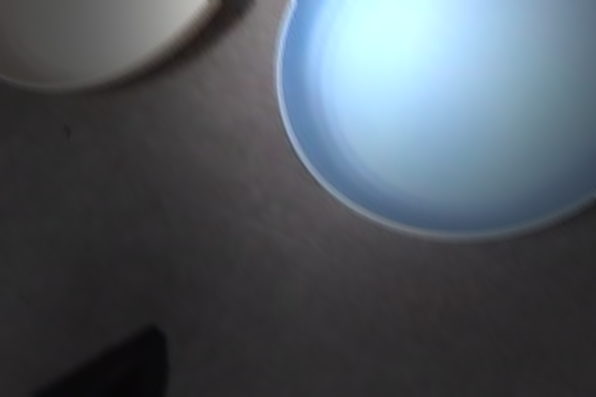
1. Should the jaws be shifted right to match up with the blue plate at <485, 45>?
Yes
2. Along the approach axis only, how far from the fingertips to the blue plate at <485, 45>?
27.1 centimetres
